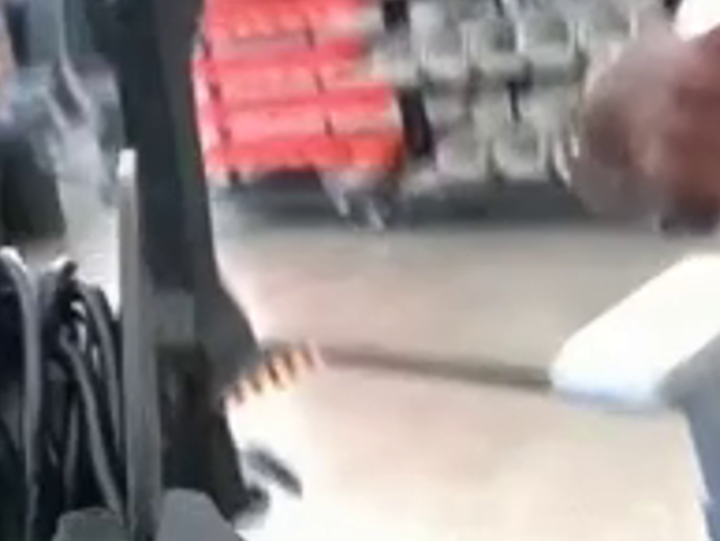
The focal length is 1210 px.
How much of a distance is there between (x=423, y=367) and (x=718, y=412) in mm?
2019

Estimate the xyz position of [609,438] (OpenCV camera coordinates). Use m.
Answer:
(0.478, 0.341, 2.610)

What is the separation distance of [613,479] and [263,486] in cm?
166.2

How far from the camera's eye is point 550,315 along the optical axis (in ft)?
10.641

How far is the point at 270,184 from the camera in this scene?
4.309 m

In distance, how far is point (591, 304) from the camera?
327.6 cm

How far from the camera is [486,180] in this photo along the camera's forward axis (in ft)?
12.926

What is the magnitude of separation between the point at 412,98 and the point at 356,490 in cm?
177.1

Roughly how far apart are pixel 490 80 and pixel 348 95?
1.495 feet

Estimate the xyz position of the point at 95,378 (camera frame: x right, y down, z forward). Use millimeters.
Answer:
(-26, 11, 120)

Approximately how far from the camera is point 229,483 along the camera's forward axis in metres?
0.863

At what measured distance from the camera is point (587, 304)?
10.766ft

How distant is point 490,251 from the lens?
3822 millimetres

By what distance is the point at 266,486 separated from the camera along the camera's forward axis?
886 mm

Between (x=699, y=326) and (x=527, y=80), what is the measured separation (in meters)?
2.860

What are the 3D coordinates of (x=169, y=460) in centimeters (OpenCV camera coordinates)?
(-13.4, 13.5, 85.5)

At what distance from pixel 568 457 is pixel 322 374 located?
31.51 inches

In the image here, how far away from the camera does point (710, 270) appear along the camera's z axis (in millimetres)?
1171
